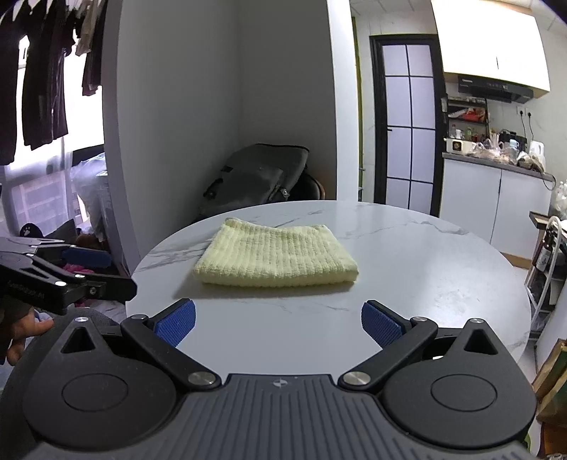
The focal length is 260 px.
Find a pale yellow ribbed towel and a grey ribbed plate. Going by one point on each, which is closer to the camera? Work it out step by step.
Pale yellow ribbed towel: pixel (248, 254), depth ≈ 33.6 cm
Grey ribbed plate: pixel (260, 417), depth ≈ 4.1 cm
Depths: 4.1 < 33.6
Answer: grey ribbed plate
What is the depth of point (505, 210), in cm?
145.6
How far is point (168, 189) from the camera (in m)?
0.947
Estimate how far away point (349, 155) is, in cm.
107.7
